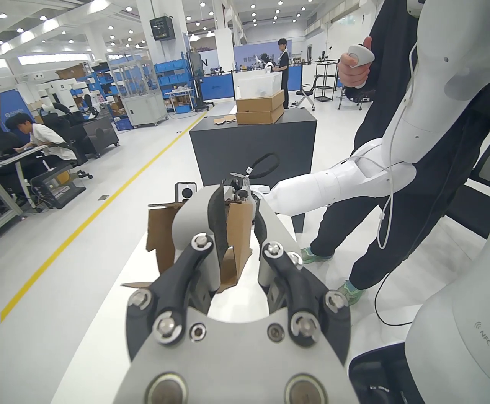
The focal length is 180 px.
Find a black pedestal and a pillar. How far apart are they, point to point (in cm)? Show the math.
Black pedestal: at (225, 149), depth ≈ 110.8 cm
Pillar: at (162, 51), depth ≈ 478.5 cm
Difference in the image plane ≈ 437.5 cm
Depth difference = 478.5 - 110.8 = 367.7 cm
Total distance = sqrt(difference in the image plane^2 + depth difference^2) = sqrt(437.5^2 + 367.7^2) = 571.5 cm
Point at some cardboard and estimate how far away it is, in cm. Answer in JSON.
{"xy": [262, 104], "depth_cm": 95.7}
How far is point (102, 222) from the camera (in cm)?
189.4
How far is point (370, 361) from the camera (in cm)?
64.1
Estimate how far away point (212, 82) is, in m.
5.955
